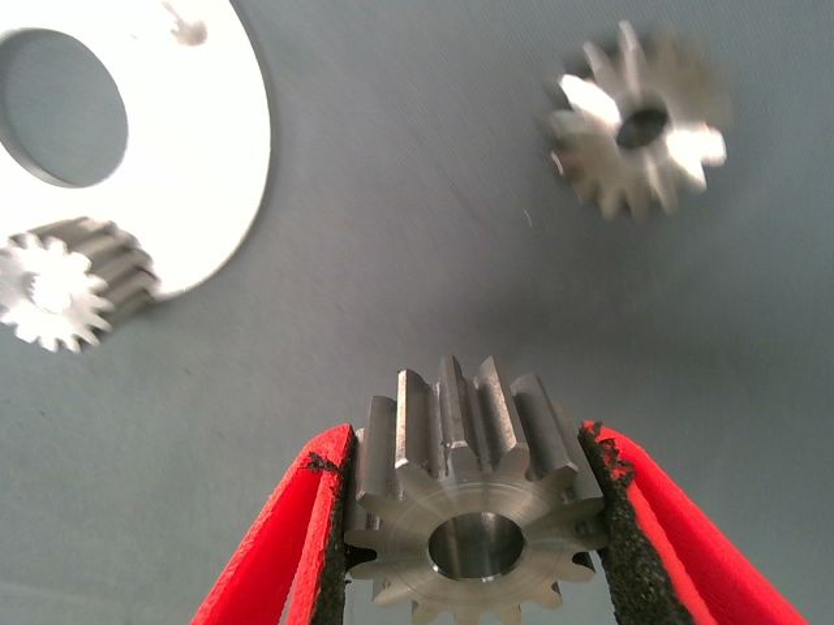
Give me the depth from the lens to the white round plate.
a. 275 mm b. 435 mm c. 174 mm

c. 174 mm

